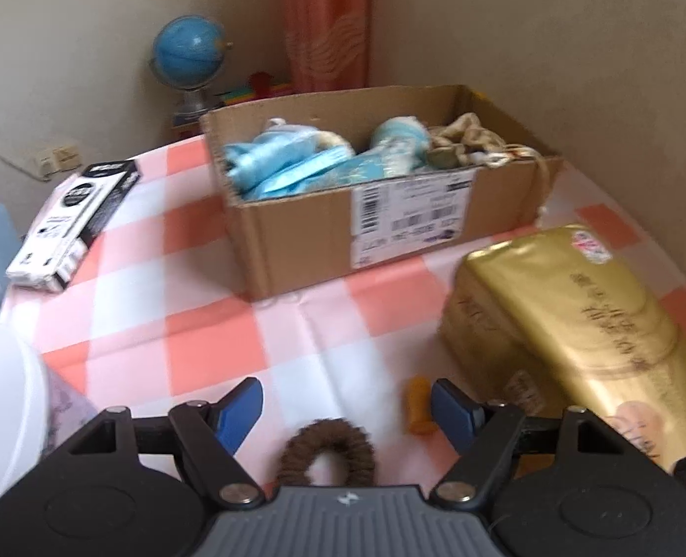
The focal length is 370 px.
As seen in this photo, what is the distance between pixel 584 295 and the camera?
13.5 centimetres

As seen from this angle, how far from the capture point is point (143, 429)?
83mm

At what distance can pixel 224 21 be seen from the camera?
0.848 m

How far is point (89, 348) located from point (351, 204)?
17.8 centimetres

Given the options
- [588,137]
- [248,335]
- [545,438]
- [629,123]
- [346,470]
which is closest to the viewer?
[545,438]

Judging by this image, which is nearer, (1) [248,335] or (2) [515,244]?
(2) [515,244]

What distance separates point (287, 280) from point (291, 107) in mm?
145

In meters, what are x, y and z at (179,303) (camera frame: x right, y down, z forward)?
(-0.100, 0.014, 0.210)

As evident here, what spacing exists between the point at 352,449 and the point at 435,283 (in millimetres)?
114

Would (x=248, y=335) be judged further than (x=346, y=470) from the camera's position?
Yes

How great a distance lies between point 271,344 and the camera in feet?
0.622

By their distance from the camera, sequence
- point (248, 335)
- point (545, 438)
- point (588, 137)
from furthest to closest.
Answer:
point (588, 137) > point (248, 335) > point (545, 438)

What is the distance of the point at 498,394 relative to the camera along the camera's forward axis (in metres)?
0.149

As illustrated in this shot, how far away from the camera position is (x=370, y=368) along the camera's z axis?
0.592 feet

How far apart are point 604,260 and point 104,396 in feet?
0.899

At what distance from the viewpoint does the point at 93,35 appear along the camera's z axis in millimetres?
696

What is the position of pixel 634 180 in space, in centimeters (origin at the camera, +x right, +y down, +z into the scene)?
(28.8, -10.2, 27.2)

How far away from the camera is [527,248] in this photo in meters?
0.154

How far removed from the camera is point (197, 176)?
30.6 cm

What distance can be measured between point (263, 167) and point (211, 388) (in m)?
0.125

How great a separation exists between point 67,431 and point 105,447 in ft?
0.214

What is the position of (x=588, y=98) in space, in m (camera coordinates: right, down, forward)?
(0.258, -0.195, 0.293)

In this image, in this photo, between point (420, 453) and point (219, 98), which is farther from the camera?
point (219, 98)
